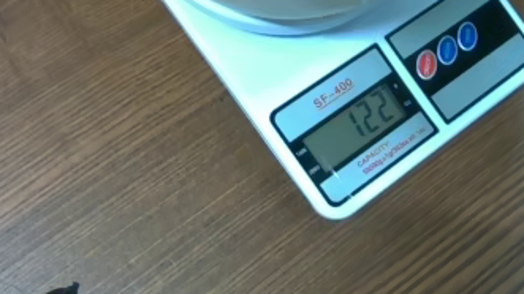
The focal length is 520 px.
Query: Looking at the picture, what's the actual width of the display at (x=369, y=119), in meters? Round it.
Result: 0.02 meters
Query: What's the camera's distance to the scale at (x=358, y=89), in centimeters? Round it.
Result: 26 centimeters
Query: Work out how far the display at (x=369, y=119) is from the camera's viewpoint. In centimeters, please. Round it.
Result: 26 centimeters
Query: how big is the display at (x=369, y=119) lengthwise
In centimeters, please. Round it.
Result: 5 centimeters
